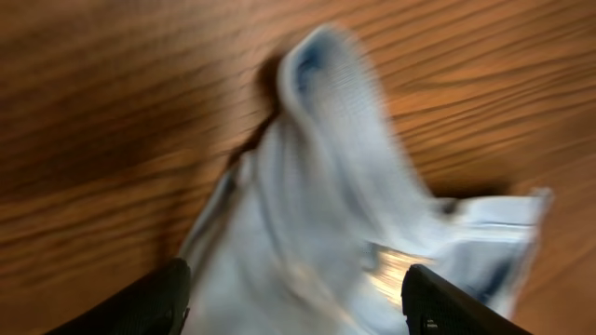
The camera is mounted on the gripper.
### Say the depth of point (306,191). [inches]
5.8 inches

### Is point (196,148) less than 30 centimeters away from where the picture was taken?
yep

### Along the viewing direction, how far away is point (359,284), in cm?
17.2 centimeters

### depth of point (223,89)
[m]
0.125 meters

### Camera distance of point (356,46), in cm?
13.9 centimeters

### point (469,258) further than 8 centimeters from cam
yep

